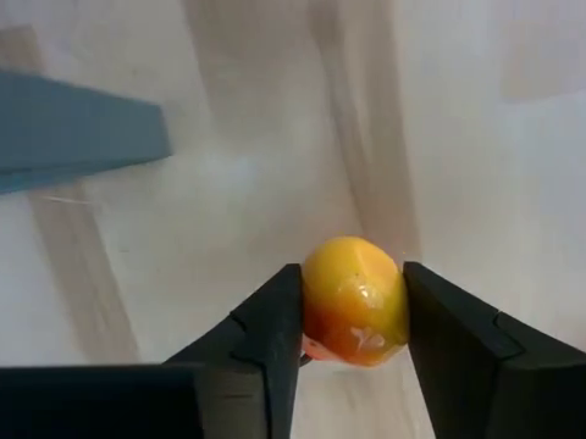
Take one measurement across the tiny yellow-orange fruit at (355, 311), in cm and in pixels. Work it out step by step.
True span ~ 3.0 cm
Opposite edges: (355, 237), (355, 365)
Span in the image = 365 - 237 = 128 px
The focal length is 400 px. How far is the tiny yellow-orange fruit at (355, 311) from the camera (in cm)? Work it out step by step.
Distance from the camera = focal length * true span / span in the image = 400 * 3.0 / 128 = 9.4 cm
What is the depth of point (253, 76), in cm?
12.0
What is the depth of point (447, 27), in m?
0.12
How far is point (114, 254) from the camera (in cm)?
12.9
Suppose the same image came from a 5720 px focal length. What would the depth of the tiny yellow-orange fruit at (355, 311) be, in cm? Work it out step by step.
Distance from the camera = focal length * true span / span in the image = 5720 * 3.0 / 128 = 134.1 cm
